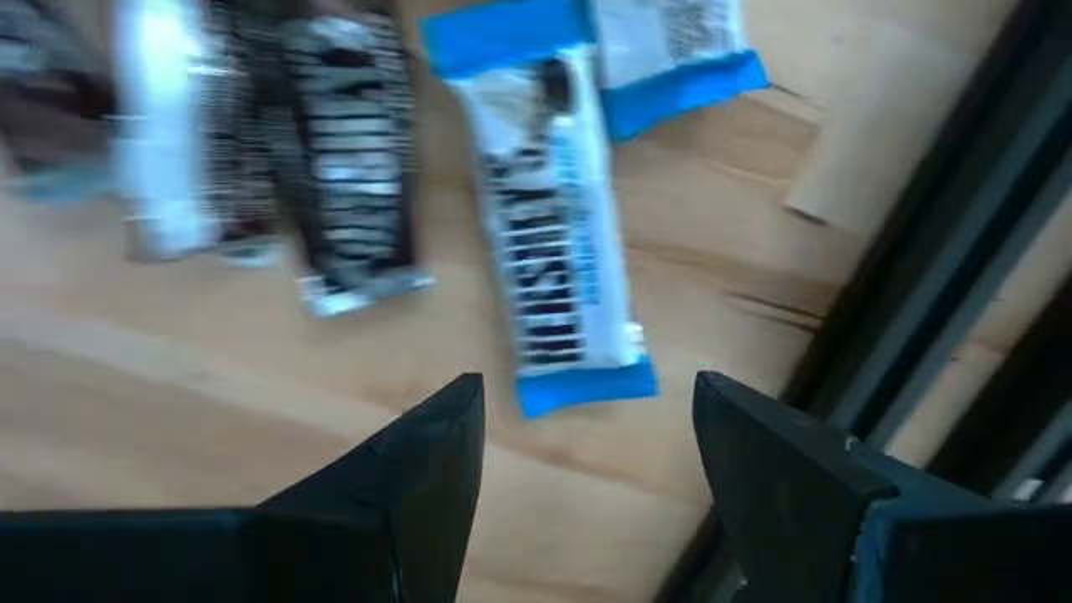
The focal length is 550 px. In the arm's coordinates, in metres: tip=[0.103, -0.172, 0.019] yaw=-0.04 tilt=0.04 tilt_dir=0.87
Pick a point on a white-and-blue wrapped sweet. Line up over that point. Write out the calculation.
White-and-blue wrapped sweet: pixel (553, 252)
Where the gripper would land: (588, 351)
Error right in the picture ~ -0.009 m
Error up in the picture ~ 0.024 m
Picture right, in the arm's axes = (cos(yaw), sin(yaw)) = (cos(-0.04), sin(-0.04)) = (0.999, -0.040)
Picture up, in the arm's axes = (-sin(yaw), cos(yaw)) = (0.040, 0.999)
Move = error right * picture right + error up * picture up = -0.009 * (0.999, -0.040) + 0.024 * (0.040, 0.999) = (-0.008, 0.024) m
New position = tip + move = (0.103, -0.172) + (-0.008, 0.024) = (0.095, -0.148) m
Length of the move = sqrt((-0.008)**2 + 0.024**2) = 0.025 m
Already lined up (within 0.02 m)? 0.025 >= 0.02, so no
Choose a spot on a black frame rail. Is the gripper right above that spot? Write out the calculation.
Black frame rail: pixel (938, 319)
Where the gripper would land: (588, 351)
Error right in the picture ~ 0.084 m
Error up in the picture ~ 0.008 m
Picture right, in the arm's axes = (cos(yaw), sin(yaw)) = (cos(-0.04), sin(-0.04)) = (0.999, -0.040)
Picture up, in the arm's axes = (-sin(yaw), cos(yaw)) = (0.040, 0.999)
Move = error right * picture right + error up * picture up = 0.084 * (0.999, -0.040) + 0.008 * (0.040, 0.999) = (0.084, 0.005) m
New position = tip + move = (0.103, -0.172) + (0.084, 0.005) = (0.187, -0.167) m
Length of the move = sqrt(0.084**2 + 0.005**2) = 0.084 m
Lined up (within 0.02 m)? 0.084 >= 0.02, so no
